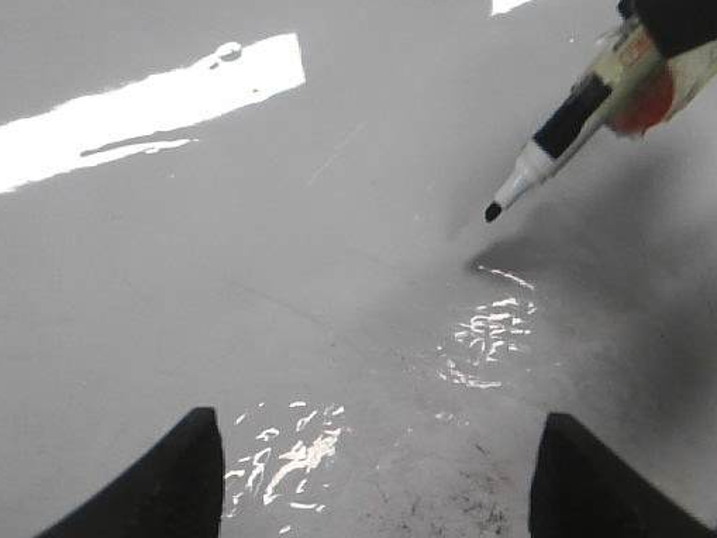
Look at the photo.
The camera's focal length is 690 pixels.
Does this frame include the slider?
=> No
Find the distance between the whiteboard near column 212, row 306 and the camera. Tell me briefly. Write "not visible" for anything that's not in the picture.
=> Estimated at 22.2 cm.
